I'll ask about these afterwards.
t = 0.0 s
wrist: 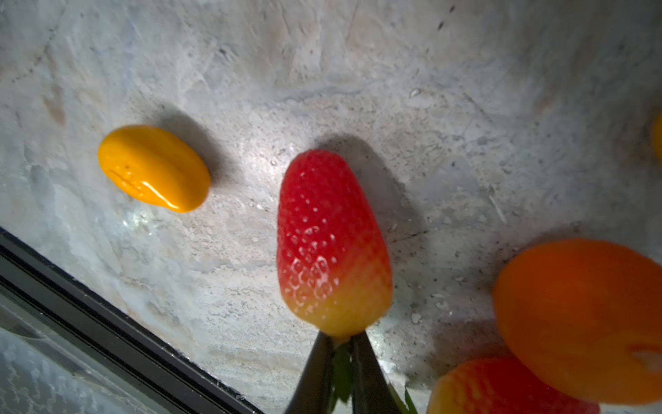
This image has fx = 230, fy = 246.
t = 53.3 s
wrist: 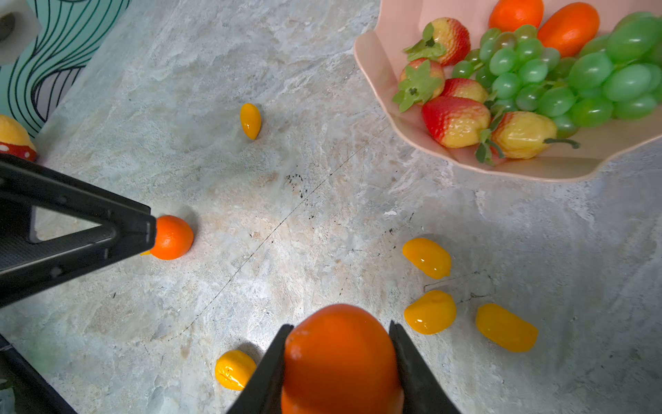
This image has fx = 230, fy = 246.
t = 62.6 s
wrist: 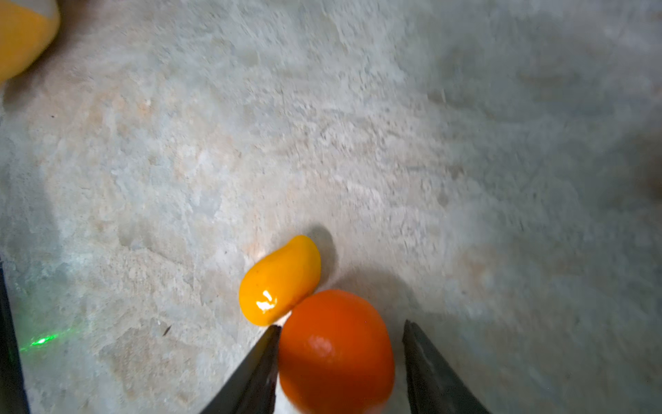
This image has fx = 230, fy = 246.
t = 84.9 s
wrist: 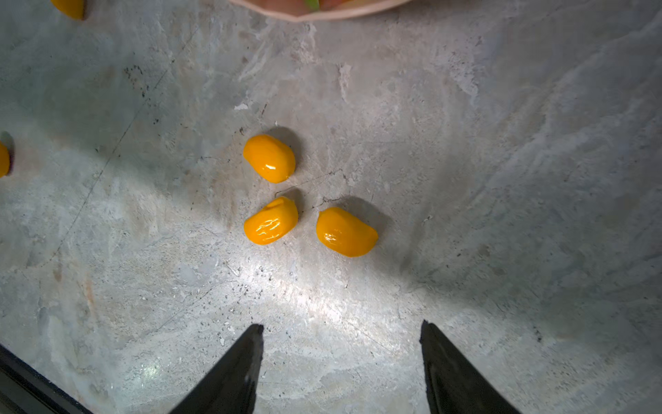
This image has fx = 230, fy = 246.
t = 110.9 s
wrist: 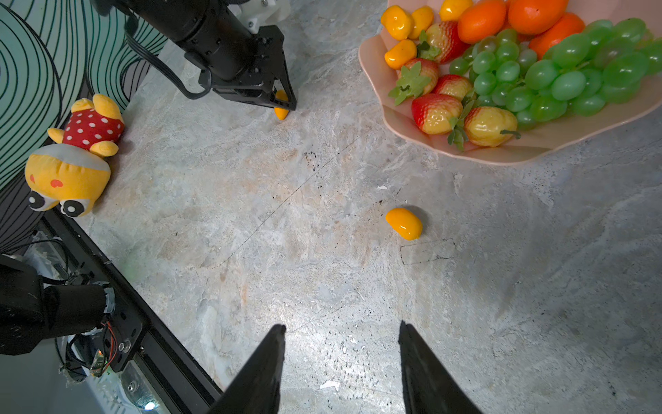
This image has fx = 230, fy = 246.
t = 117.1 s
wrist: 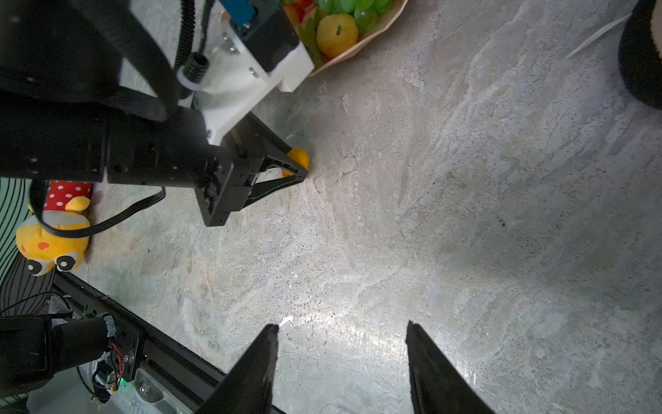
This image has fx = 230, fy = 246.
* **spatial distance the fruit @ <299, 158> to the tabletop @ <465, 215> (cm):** 17.3
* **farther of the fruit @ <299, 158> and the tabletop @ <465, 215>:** fruit
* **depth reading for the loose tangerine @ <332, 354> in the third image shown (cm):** 7.4
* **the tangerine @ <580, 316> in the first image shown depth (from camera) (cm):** 6.0
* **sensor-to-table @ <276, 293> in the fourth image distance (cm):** 17.5
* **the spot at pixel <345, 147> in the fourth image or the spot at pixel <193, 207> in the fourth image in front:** spot at pixel <345, 147> in the fourth image
